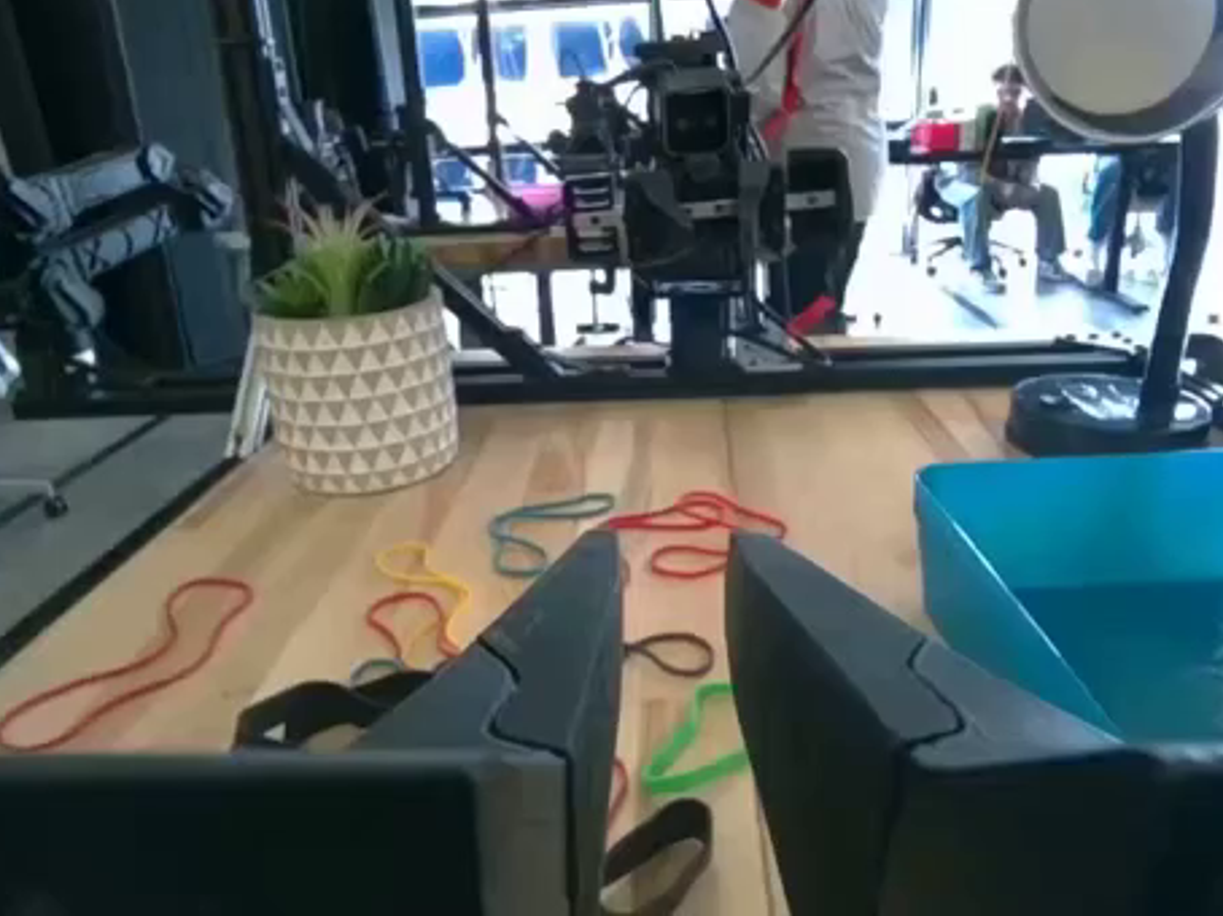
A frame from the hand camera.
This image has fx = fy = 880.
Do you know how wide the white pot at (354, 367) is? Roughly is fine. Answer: 12 cm
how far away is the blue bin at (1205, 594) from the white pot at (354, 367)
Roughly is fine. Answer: 50 cm
